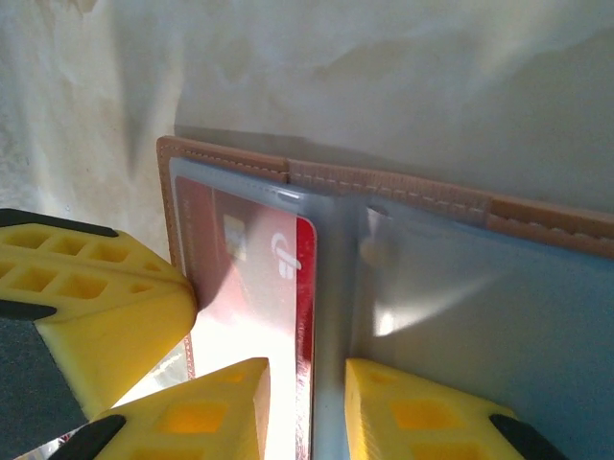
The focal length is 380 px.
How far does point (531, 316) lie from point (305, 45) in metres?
0.068

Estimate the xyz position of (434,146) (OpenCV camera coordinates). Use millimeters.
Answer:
(23, -16, 69)

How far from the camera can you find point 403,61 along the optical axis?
0.222ft

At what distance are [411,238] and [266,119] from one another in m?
0.047

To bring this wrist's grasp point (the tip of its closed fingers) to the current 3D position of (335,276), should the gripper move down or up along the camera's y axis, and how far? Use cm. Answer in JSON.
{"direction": "up", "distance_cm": 2.6}

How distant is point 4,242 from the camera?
0.358 feet

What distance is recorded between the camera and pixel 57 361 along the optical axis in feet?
0.299

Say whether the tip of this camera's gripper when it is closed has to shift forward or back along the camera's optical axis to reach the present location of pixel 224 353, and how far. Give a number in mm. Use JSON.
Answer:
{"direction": "forward", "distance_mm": 25}

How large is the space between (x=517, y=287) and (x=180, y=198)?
0.289 ft

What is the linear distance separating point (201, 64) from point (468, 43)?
72 millimetres

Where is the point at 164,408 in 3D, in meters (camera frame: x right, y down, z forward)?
(-0.025, 0.031, 0.066)

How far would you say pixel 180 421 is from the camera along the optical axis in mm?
69

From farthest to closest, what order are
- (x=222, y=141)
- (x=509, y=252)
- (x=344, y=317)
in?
1. (x=222, y=141)
2. (x=344, y=317)
3. (x=509, y=252)

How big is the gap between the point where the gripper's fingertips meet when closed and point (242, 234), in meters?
0.039

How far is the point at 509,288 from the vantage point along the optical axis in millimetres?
63

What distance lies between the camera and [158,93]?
0.395ft

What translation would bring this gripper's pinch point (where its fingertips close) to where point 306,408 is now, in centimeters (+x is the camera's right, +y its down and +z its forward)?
(-0.1, 1.0, 0.4)

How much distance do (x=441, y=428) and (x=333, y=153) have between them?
0.187ft

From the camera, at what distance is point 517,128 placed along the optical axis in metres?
0.059

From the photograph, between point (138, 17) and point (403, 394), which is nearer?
point (403, 394)

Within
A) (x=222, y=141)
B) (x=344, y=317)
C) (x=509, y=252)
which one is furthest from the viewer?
(x=222, y=141)

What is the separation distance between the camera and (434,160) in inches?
2.73

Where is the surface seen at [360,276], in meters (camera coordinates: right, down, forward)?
(0.011, 0.009, 0.081)

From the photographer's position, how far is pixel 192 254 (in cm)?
11.5

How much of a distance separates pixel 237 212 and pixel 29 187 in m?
0.230

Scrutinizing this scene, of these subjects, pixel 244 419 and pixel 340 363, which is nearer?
pixel 244 419

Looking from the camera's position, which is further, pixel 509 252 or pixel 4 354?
pixel 4 354
